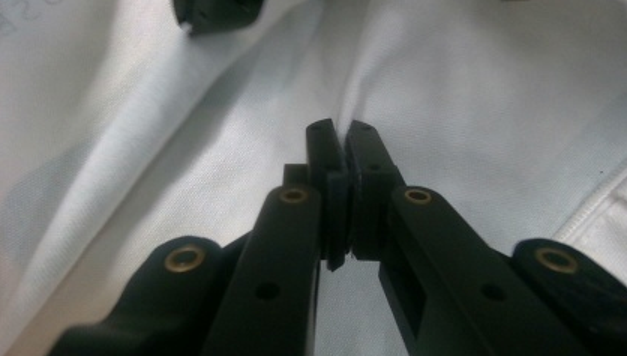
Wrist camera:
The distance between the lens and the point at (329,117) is 12.6 cm.
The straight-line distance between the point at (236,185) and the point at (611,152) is 14.3 cm.
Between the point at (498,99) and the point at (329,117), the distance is 6.9 cm.
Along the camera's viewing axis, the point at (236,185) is 12.1 cm out.
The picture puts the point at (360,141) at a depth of 10.1 cm.
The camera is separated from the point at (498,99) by 12.9 cm.
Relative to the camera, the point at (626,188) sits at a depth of 11.7 cm.
